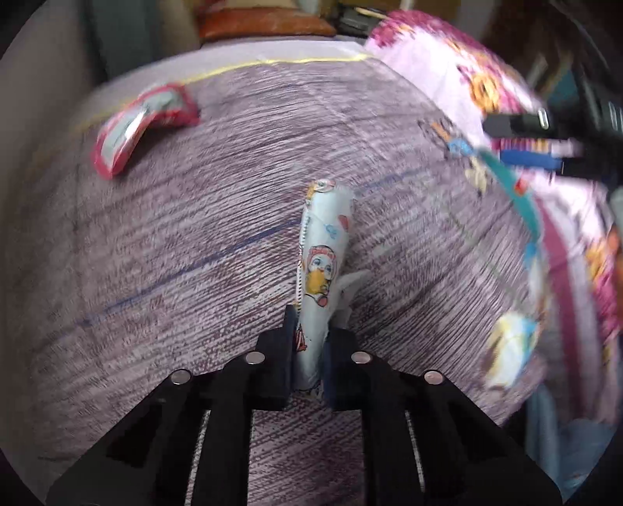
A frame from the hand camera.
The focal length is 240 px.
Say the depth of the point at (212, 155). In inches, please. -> 6.7 inches
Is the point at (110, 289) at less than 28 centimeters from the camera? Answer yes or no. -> yes
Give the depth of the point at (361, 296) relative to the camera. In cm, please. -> 13.9 centimeters
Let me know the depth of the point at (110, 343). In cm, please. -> 10.3 centimeters
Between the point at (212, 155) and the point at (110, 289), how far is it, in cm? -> 12.6 centimeters
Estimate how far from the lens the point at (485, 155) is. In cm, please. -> 37.3 centimeters
